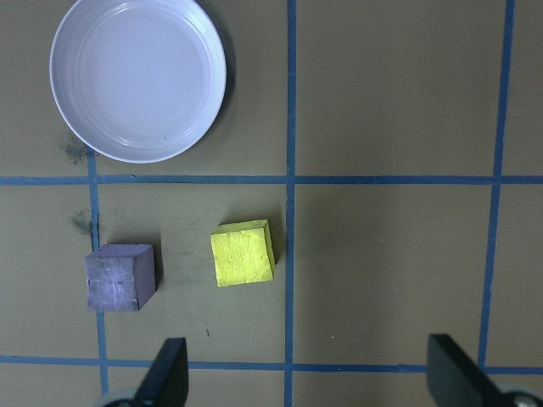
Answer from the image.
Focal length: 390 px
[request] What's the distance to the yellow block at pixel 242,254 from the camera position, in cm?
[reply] around 42.1 cm
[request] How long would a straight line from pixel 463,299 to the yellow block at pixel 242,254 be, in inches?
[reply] around 10.9 in
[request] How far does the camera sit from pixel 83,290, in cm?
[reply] around 49.6 cm
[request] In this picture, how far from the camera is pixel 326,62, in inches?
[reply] around 17.6 in
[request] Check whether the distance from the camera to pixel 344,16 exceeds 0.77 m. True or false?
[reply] false
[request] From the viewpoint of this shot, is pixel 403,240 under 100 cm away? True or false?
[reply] true
